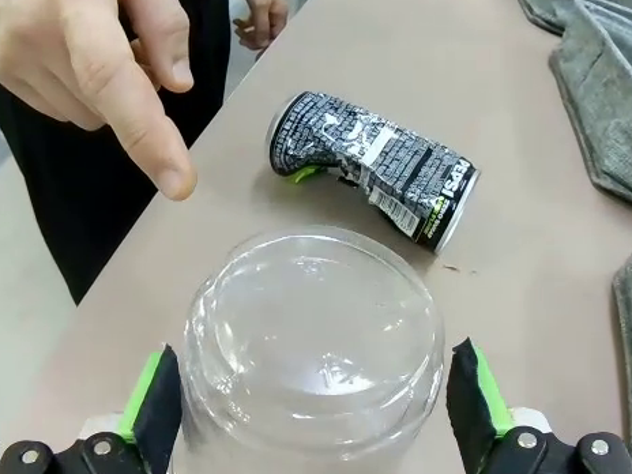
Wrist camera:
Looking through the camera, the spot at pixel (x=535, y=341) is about 24 centimetres away.
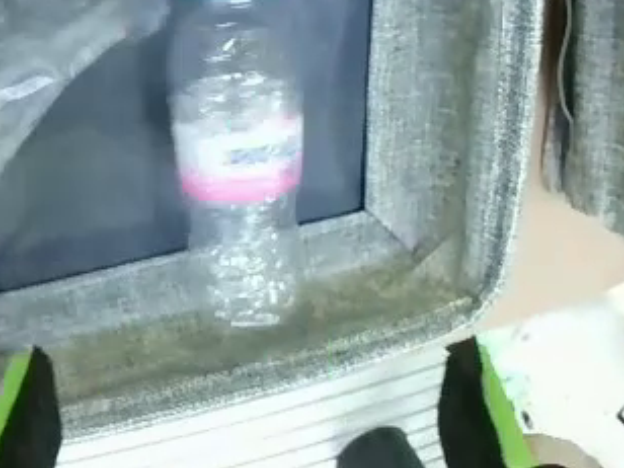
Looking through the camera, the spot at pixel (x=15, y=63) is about 27 centimetres away.
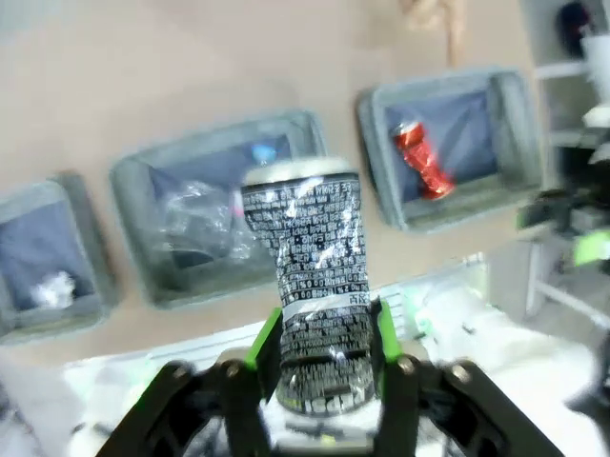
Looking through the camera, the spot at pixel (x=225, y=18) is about 43 centimetres away.
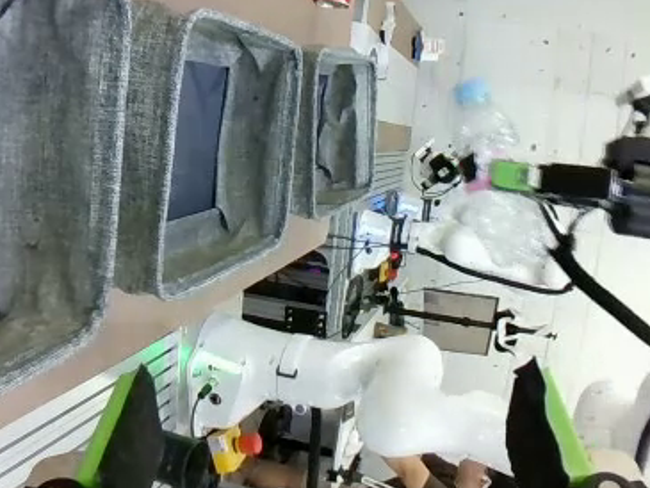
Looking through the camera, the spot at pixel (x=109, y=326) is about 54 centimetres away.
